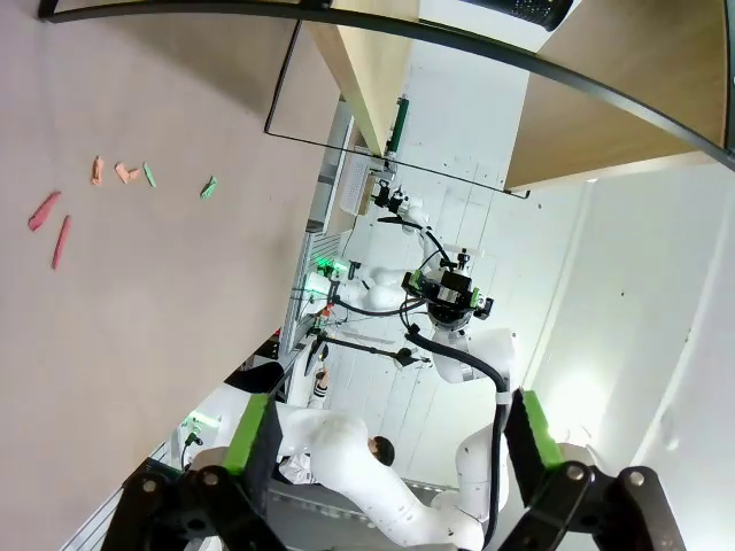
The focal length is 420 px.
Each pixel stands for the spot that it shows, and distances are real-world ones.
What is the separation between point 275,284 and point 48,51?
0.653m

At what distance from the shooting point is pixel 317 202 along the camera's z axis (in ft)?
5.950

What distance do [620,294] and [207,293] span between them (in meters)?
2.856

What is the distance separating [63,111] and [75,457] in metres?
0.259

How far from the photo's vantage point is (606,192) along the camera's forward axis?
2985 mm

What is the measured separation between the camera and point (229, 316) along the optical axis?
57.7 centimetres

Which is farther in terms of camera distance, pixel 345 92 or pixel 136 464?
pixel 136 464

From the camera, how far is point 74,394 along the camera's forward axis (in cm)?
25.1

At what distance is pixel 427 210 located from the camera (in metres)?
3.478

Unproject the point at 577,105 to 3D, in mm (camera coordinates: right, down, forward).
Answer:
(191, -161, 323)

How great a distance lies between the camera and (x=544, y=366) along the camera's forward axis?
3.365 meters

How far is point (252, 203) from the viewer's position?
21.89 inches

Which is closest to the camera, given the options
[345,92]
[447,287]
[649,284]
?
[345,92]

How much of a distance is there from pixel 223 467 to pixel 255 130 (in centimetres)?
47.1

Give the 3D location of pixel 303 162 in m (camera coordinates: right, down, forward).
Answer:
(-0.120, -0.225, 0.758)

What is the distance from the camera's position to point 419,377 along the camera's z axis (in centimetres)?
365.8

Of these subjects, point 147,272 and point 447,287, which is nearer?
point 147,272

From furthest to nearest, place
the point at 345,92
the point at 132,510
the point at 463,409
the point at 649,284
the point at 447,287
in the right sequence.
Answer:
the point at 463,409, the point at 649,284, the point at 447,287, the point at 345,92, the point at 132,510

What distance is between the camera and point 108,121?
8.86 inches

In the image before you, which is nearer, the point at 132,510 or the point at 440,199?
the point at 132,510

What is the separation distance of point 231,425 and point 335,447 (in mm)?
216

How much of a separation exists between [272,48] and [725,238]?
232.9cm

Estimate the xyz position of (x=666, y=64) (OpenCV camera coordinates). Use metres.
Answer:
(0.182, -0.132, 0.180)
